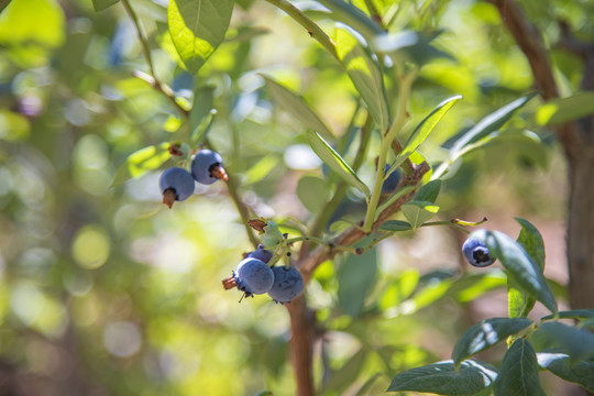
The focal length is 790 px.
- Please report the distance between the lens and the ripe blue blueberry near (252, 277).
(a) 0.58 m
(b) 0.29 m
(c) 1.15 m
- b
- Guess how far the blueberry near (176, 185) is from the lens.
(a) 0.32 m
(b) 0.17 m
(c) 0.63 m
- a
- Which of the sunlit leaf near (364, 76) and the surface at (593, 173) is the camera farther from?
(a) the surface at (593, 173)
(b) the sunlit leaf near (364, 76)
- a
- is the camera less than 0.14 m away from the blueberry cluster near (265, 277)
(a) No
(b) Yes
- a
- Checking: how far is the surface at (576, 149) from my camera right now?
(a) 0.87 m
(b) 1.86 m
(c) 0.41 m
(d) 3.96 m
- c
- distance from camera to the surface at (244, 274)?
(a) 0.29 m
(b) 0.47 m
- a
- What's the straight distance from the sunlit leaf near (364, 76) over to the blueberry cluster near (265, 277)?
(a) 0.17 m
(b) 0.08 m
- b
